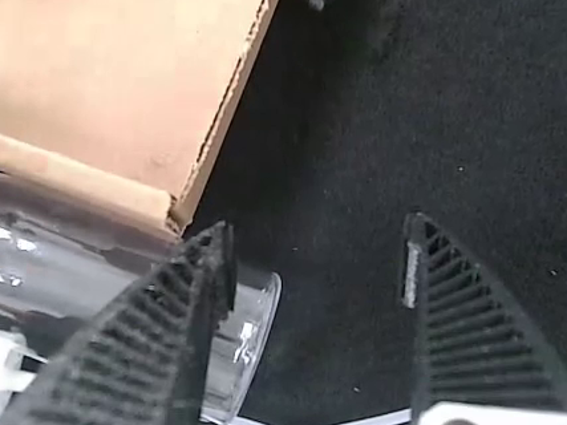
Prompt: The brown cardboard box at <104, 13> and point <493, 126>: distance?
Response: 0.134 m

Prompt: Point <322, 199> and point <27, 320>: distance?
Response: 0.091 m

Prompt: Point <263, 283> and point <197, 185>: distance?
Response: 0.034 m

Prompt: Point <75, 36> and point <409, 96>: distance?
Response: 0.111 m

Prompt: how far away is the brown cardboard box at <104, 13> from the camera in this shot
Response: 0.191 m

